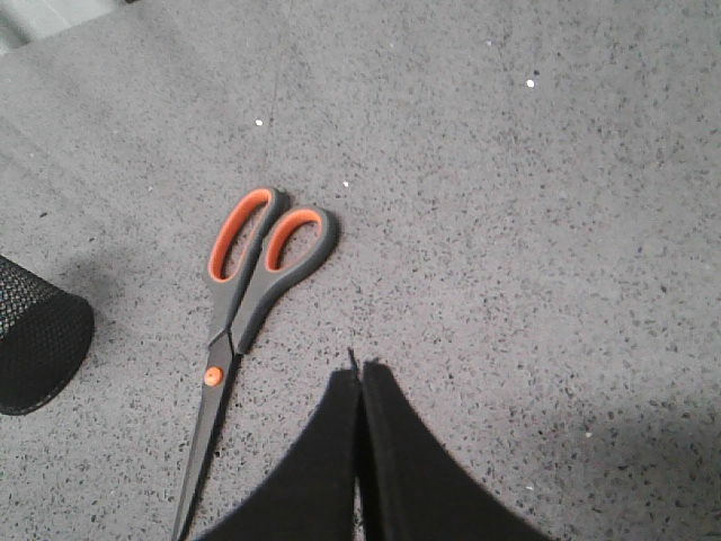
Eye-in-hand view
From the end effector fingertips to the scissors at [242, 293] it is 0.204 meters.
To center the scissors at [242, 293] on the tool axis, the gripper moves 0.066 meters left and 0.056 meters down.
